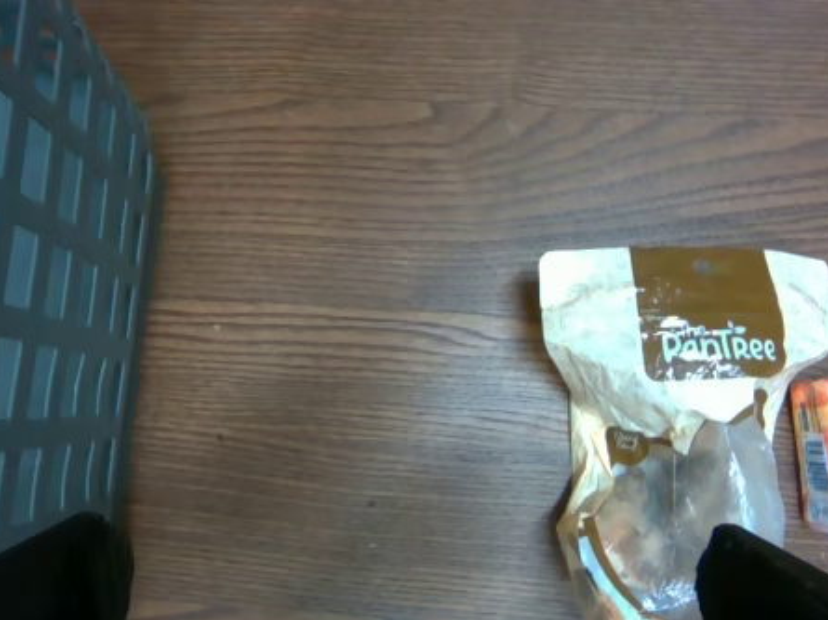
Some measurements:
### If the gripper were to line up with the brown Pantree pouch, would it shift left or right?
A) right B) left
A) right

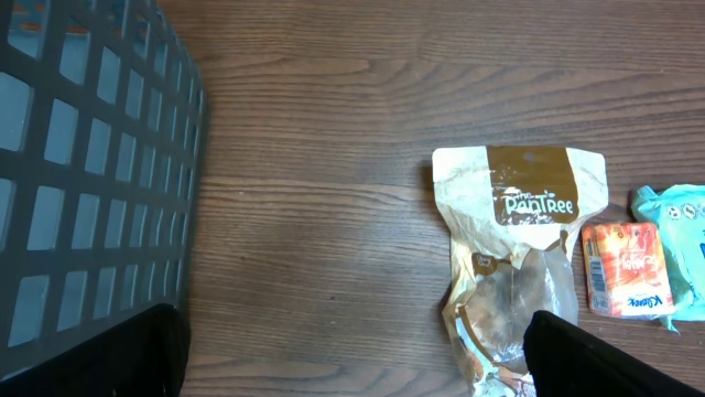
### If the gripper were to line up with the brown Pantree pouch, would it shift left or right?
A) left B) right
B) right

